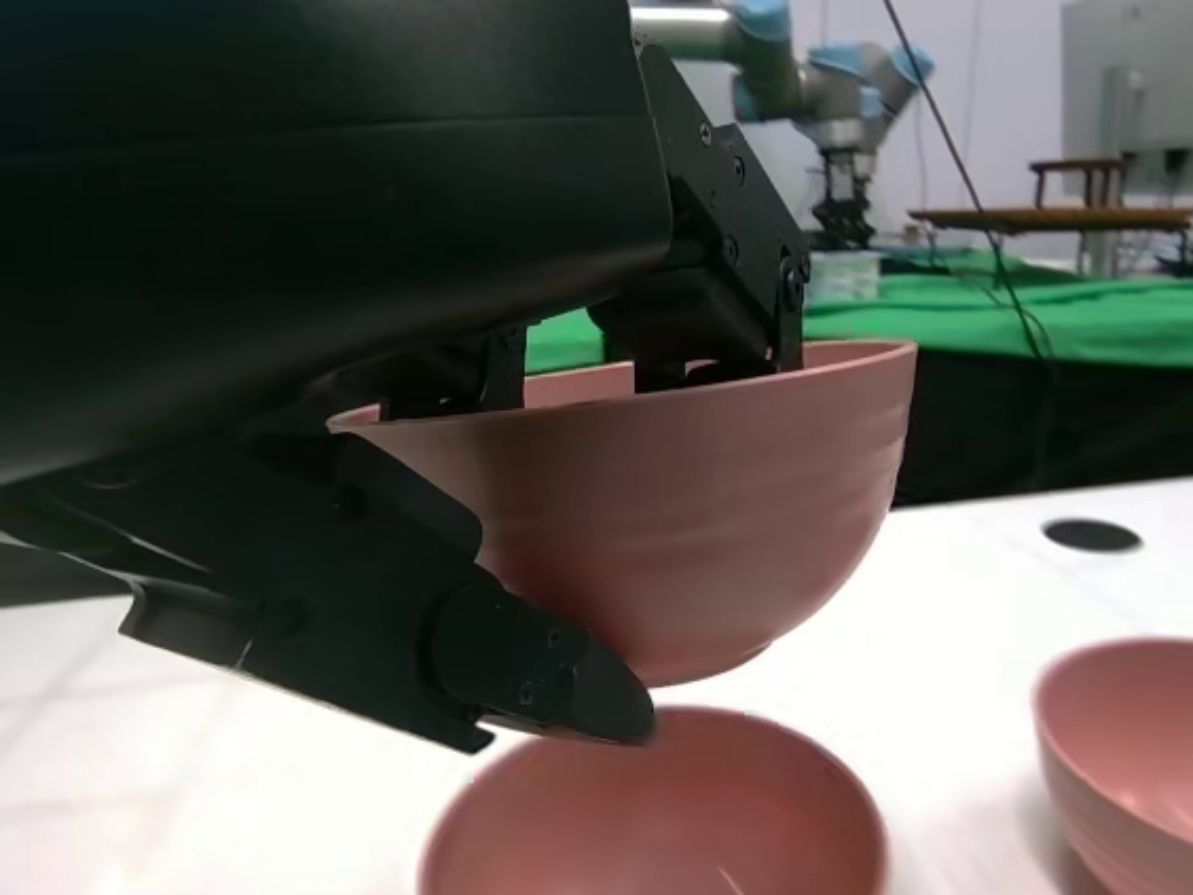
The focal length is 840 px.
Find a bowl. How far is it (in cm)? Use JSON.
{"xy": [716, 853], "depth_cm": 26.2}
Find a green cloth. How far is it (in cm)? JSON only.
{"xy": [1187, 324], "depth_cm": 90.5}
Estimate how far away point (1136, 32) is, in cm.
139.5
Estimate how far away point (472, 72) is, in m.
0.07
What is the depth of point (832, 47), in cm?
123.4
